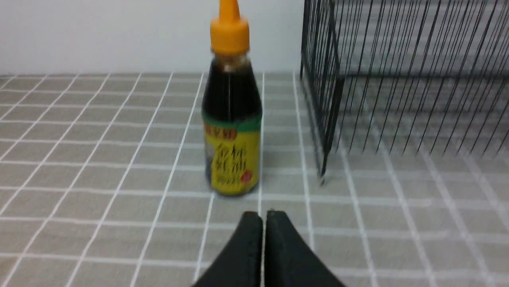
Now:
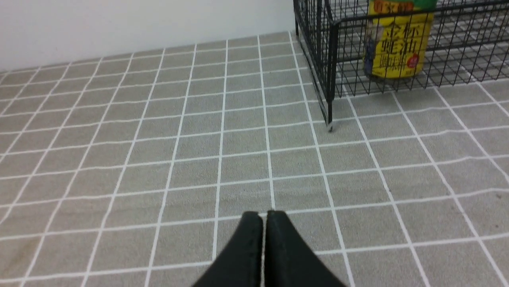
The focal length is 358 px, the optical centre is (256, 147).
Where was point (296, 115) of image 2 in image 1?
[291, 162]
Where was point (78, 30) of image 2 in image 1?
[90, 45]
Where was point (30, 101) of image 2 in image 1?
[31, 110]
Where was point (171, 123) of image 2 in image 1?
[168, 152]
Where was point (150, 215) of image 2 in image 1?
[134, 249]
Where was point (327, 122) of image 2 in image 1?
[320, 174]
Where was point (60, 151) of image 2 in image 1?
[53, 166]
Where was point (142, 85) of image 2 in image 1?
[146, 108]
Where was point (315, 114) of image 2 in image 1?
[309, 164]
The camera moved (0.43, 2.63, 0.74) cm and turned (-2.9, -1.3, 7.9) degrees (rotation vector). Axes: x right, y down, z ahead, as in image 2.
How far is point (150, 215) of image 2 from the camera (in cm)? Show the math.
Match in image 1: (134, 249)
Lens distortion: small
Corrected for the turn = (134, 249) rotated by (2.9, 1.3, -7.9) degrees = (158, 244)
Shift in y = 244 − 215 = 29 px
Pixels from centre = 244 − 147 = 97 px
Depth = (focal length × move down − pixels from centre × move ahead) ÷ shift = (358 × 2.63 − 97 × 0.74) ÷ 29 = (941.54 − 71.78) ÷ 29 = 869.76 ÷ 29 = 30.0 cm
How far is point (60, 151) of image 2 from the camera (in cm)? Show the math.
Match in image 1: (53, 166)
Lens distortion: small
Corrected for the turn = (53, 166) rotated by (2.9, 1.3, -7.9) degrees = (67, 175)
Shift in y = 175 − 151 = 24 px
Pixels from centre = 175 − 147 = 28 px
Depth = (focal length × move down − pixels from centre × move ahead) ÷ shift = (358 × 2.63 − 28 × 0.74) ÷ 24 = (941.54 − 20.72) ÷ 24 = 920.82 ÷ 24 = 38.4 cm
